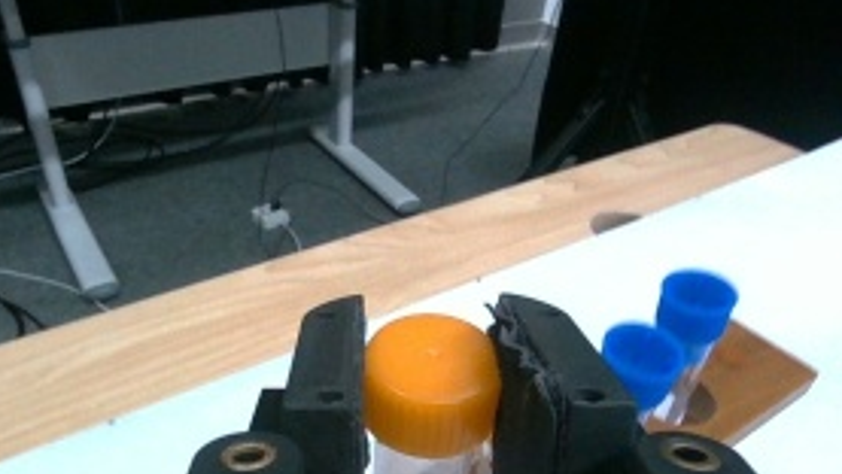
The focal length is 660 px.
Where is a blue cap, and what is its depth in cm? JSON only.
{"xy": [642, 353], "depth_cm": 13.5}
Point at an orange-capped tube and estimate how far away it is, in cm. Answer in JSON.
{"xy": [433, 387], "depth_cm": 8.8}
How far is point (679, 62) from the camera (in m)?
1.315
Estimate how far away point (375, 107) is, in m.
2.140
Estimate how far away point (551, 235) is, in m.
0.438
